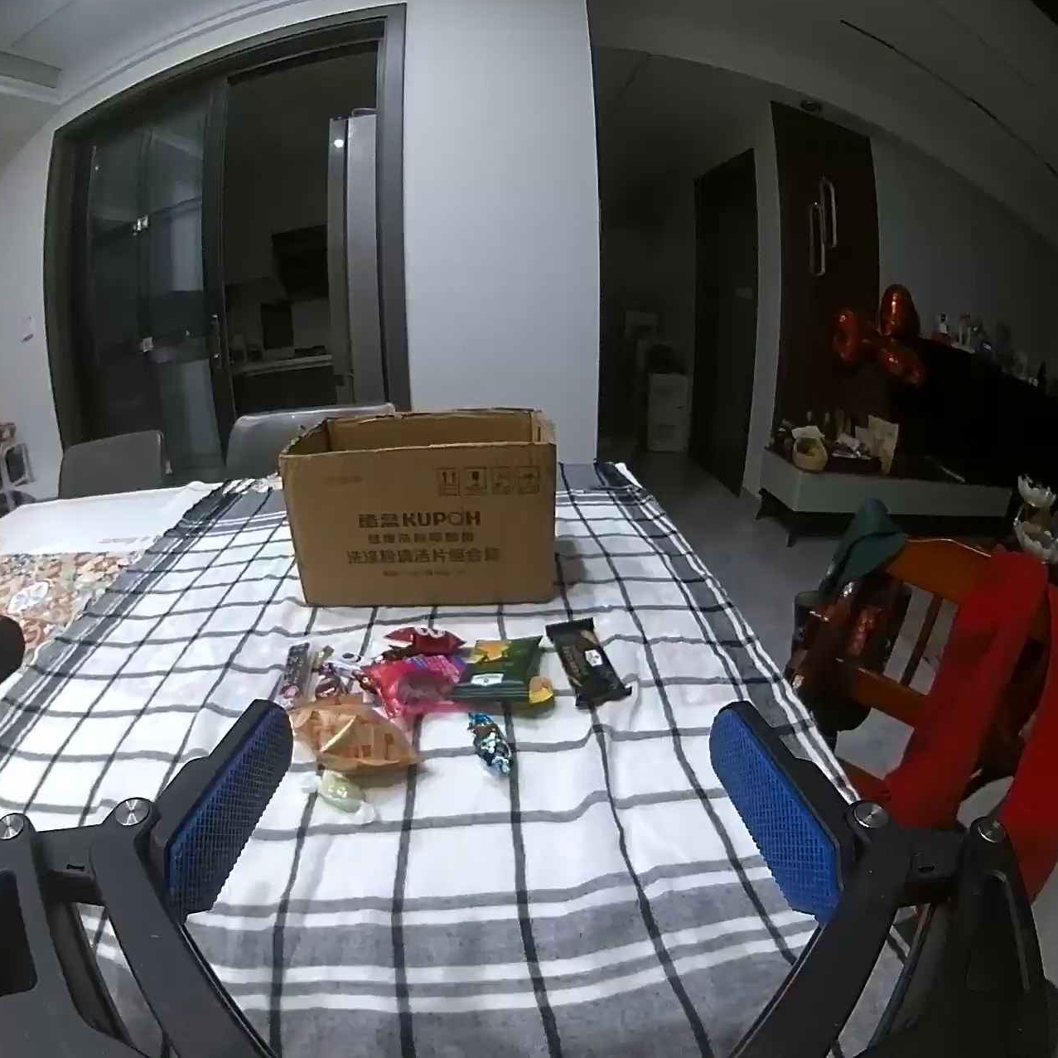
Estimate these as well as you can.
closest to lens, the brown cardboard box or the black-and-white checked cloth: The black-and-white checked cloth
width (the brown cardboard box): 23 cm
